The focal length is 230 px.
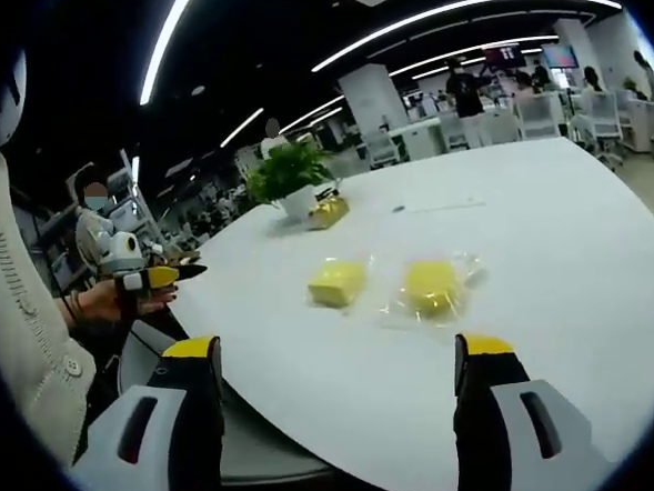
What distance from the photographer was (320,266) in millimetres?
579

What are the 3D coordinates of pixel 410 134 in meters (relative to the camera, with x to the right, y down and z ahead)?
(1.156, -1.542, 2.872)

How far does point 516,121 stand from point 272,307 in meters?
3.217

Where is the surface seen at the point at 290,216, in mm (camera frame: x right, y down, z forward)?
(-160, -127, 1007)

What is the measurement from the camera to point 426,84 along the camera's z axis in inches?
170.47

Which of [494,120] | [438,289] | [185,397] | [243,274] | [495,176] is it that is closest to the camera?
[185,397]

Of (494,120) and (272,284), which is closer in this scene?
(272,284)

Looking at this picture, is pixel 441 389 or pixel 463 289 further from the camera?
pixel 463 289

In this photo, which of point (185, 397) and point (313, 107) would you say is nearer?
point (185, 397)

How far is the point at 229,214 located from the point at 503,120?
5.702 metres

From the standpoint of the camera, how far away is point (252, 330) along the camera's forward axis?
45.5 centimetres

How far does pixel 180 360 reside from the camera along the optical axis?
7.9 centimetres

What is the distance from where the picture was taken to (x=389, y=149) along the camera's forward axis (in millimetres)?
3230

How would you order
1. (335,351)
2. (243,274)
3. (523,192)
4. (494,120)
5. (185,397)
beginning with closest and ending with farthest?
1. (185,397)
2. (335,351)
3. (523,192)
4. (243,274)
5. (494,120)

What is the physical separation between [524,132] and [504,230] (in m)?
2.476

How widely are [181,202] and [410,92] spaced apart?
626.3 centimetres

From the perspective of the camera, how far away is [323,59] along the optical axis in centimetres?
347.6

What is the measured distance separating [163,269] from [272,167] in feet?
2.351

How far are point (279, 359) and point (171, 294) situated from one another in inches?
8.42

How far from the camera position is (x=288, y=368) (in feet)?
1.076

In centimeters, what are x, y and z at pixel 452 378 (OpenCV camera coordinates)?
(13.6, 14.9, 20.2)

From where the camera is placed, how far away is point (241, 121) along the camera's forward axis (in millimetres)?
4780

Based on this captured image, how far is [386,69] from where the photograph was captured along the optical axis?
4418 mm
